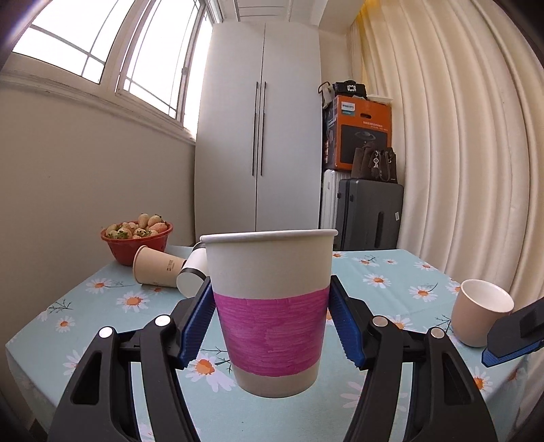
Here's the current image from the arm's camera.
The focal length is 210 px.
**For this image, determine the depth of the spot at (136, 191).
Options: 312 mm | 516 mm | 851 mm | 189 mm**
851 mm

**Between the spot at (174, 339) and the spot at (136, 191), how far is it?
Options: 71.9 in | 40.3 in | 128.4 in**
40.3 in

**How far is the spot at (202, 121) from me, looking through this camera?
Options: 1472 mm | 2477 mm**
1472 mm

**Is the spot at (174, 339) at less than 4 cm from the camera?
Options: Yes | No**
No

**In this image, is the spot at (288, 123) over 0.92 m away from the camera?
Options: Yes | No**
Yes

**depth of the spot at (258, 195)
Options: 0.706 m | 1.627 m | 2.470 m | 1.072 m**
1.627 m

